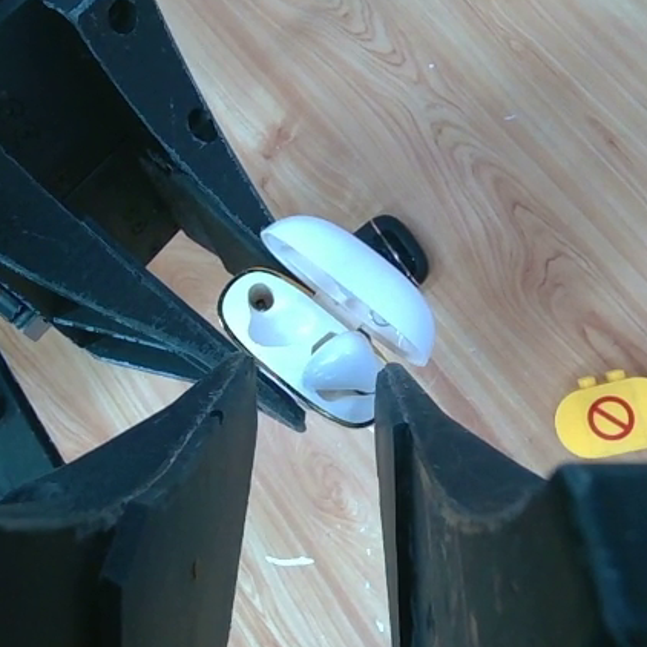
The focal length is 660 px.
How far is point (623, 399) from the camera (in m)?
0.358
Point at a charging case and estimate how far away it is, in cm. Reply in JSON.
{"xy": [307, 319], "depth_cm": 17.1}
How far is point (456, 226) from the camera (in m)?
0.426
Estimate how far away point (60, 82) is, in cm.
15.8
